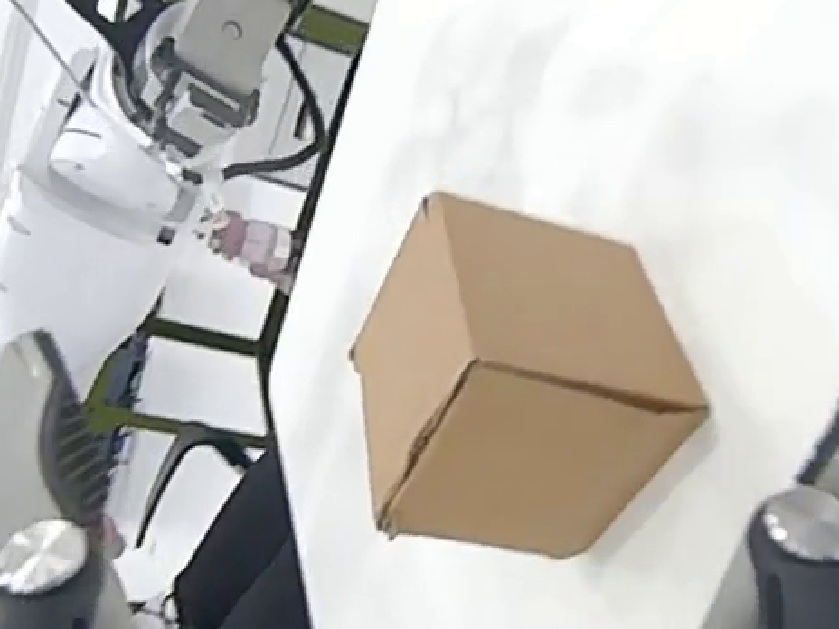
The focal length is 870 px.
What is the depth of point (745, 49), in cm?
28.2
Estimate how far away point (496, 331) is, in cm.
25.4
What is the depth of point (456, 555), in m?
0.405
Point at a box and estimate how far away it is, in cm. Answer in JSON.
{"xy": [528, 380], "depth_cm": 24.8}
